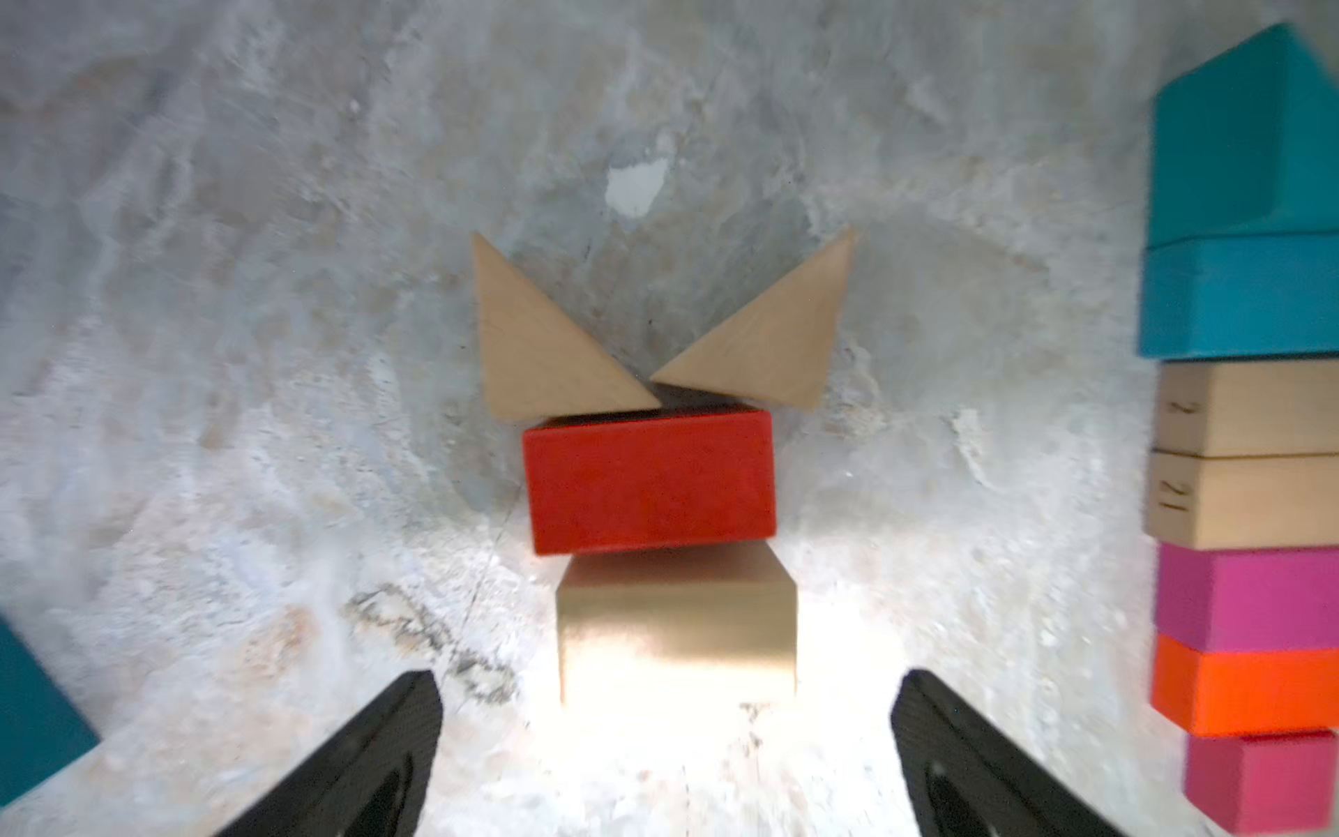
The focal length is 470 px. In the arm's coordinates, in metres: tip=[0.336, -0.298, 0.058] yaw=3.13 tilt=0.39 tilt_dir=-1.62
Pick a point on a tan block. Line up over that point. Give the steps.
Tan block: pixel (674, 623)
Going straight down, the gripper lands at: (659, 636)
Offset right in the image ≈ 0.003 m
Offset up in the image ≈ 0.003 m
Image right, in the arm's axes = (cos(yaw), sin(yaw)) = (cos(3.13), sin(3.13)) = (-1.000, 0.012)
Image up, in the arm's axes = (-sin(yaw), cos(yaw)) = (-0.012, -1.000)
Move = offset right · image right + offset up · image up = 0.003 · (-1.000, 0.012) + 0.003 · (-0.012, -1.000) = (-0.003, -0.003) m
New position = tip + move = (0.336, -0.298) + (-0.003, -0.003) = (0.333, -0.301) m
Distance to move = √((-0.003)² + (-0.003)²) = 0.004 m
Lined up already (within 0.02 m)? 0.004 < 0.02, so yes
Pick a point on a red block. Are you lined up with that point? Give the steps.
Red block: pixel (649, 477)
Going straight down, the gripper lands at: (659, 636)
Offset right in the image ≈ -0.002 m
Offset up in the image ≈ 0.037 m
Image right, in the arm's axes = (cos(yaw), sin(yaw)) = (cos(3.13), sin(3.13)) = (-1.000, 0.012)
Image up, in the arm's axes = (-sin(yaw), cos(yaw)) = (-0.012, -1.000)
Move = offset right · image right + offset up · image up = -0.002 · (-1.000, 0.012) + 0.037 · (-0.012, -1.000) = (0.002, -0.037) m
New position = tip + move = (0.336, -0.298) + (0.002, -0.037) = (0.338, -0.335) m
Distance to move = √(0.002² + (-0.037)²) = 0.037 m
Lined up (within 0.02 m)? 0.037 ≥ 0.02, so no
